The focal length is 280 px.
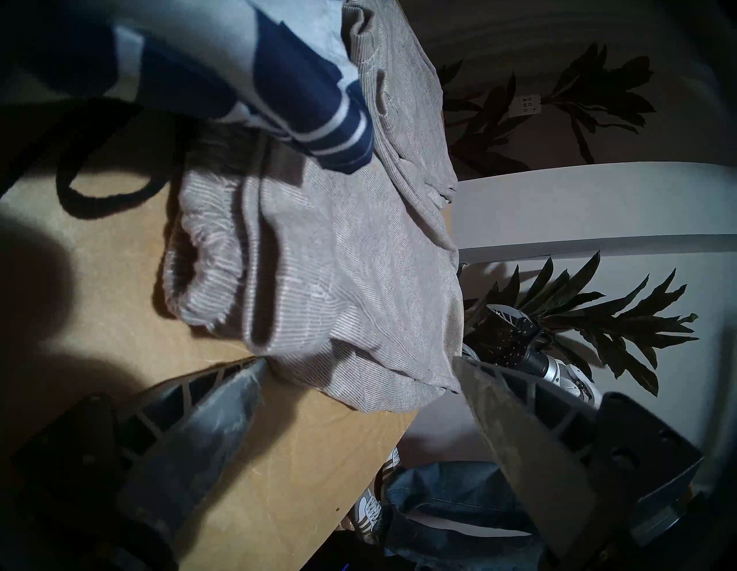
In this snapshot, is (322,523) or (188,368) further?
(322,523)

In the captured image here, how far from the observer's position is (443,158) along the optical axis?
0.500m

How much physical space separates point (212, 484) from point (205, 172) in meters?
0.094

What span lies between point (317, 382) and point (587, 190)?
0.875 metres

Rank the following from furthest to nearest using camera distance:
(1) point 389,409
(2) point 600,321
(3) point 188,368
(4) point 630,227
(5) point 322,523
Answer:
(2) point 600,321 → (4) point 630,227 → (1) point 389,409 → (5) point 322,523 → (3) point 188,368

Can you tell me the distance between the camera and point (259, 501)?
0.361 feet

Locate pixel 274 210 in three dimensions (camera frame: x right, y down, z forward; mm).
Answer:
(-29, -24, 91)

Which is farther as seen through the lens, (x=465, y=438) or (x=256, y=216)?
(x=465, y=438)

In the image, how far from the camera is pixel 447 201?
49.4cm

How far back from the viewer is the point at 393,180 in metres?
0.229

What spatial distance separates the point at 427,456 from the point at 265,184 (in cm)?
156.7

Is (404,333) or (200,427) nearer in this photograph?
(200,427)

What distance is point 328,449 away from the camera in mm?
161

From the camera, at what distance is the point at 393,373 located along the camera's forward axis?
220 mm

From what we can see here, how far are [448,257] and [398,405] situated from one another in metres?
0.288

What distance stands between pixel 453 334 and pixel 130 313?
431 mm

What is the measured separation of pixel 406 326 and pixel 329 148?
204 mm

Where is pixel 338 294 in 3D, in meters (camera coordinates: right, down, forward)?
(-0.008, 0.004, 0.096)

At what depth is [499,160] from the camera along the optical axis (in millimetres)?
1085

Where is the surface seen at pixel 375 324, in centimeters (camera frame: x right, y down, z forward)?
(0.7, 2.1, 14.8)

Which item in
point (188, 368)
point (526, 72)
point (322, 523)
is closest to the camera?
point (188, 368)

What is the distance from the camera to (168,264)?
7.9cm

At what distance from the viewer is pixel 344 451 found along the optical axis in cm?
17.8
